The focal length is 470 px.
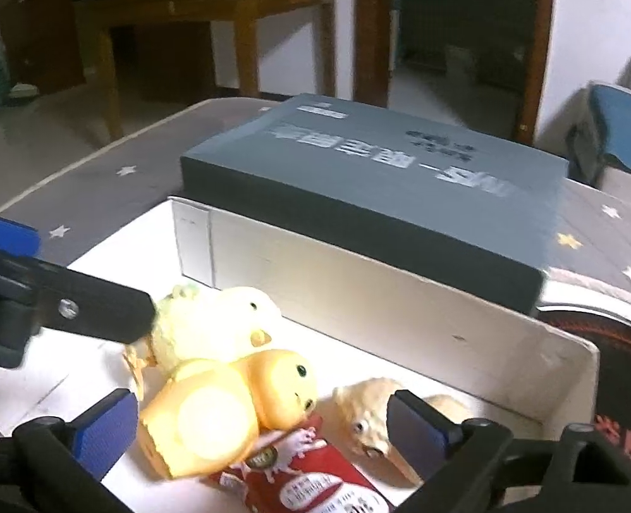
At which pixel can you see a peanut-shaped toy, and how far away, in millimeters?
[361, 407], 211 millimeters

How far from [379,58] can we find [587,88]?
3.281ft

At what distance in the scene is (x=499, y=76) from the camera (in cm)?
319.9

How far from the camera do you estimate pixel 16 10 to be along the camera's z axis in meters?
2.898

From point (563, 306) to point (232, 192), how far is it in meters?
0.267

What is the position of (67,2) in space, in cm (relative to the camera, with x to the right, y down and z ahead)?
(-189.0, -207.4, 298.0)

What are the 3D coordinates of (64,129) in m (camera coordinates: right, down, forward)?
(-1.503, -0.795, 2.506)

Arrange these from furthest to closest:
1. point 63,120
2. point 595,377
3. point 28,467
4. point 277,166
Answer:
point 63,120 → point 277,166 → point 595,377 → point 28,467

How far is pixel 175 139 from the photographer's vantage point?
563 mm

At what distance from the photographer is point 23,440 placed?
0.071 m

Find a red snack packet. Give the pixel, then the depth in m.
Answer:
(317, 489), 0.185 m

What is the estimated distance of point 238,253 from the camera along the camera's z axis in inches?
11.61

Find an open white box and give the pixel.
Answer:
[387,312]

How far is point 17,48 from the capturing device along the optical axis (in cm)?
311.2

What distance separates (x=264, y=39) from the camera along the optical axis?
7.267 feet

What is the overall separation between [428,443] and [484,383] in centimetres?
16.1

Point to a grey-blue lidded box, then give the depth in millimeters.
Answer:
[375, 186], 319 millimeters

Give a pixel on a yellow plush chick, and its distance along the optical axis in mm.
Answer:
[211,324], 231 mm

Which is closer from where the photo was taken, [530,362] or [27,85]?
[530,362]

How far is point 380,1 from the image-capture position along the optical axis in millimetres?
1957

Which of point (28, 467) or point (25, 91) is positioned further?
point (25, 91)

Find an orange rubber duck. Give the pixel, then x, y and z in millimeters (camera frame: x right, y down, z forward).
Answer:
[235, 407], at (-35, 68, 204)

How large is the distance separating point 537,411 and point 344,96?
85.83 inches
